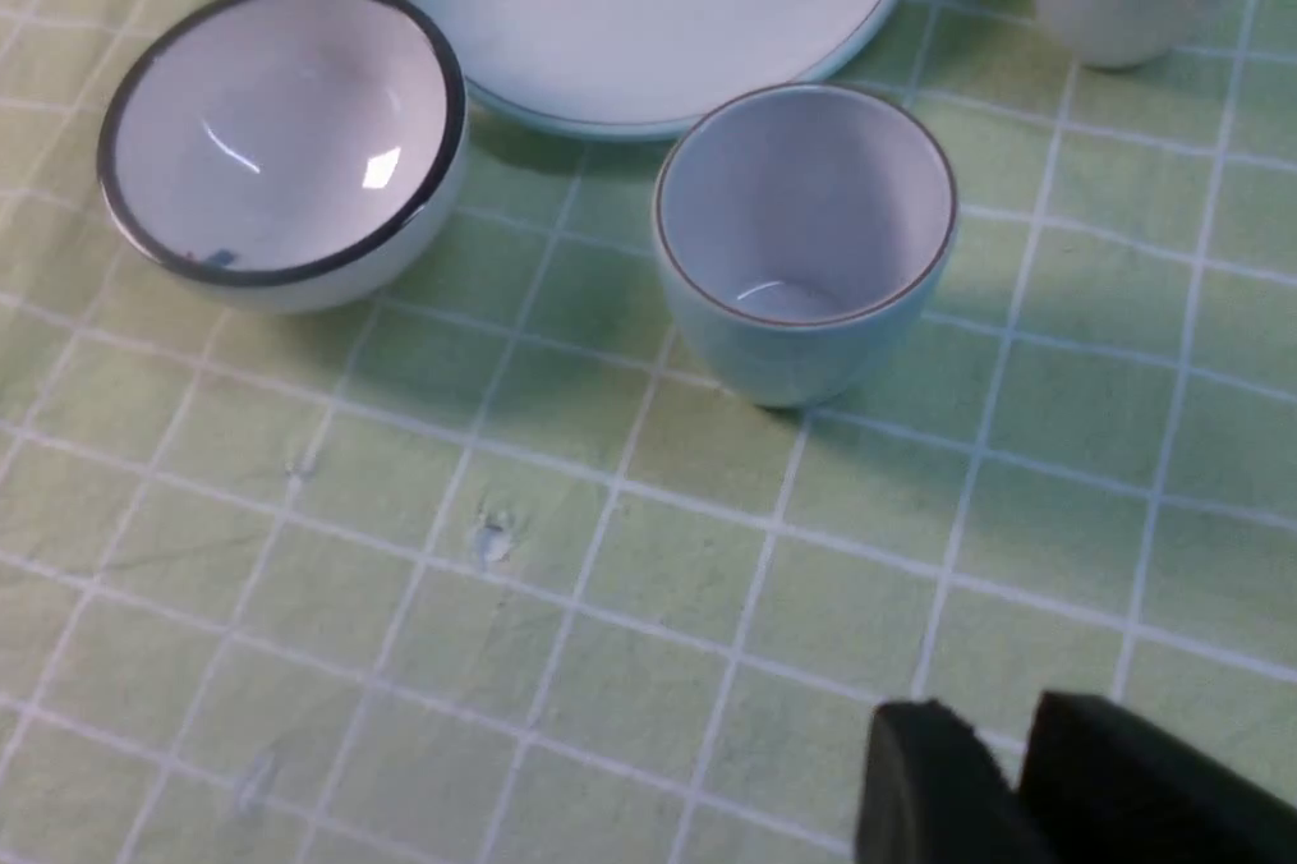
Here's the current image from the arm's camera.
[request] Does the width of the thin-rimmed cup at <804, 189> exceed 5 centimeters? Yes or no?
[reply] Yes.
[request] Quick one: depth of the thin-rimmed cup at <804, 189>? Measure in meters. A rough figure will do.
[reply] 0.33 meters.
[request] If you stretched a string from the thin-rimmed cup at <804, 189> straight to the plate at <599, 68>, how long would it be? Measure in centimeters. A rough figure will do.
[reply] 11 centimeters.
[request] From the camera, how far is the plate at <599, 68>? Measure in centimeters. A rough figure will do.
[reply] 40 centimeters.
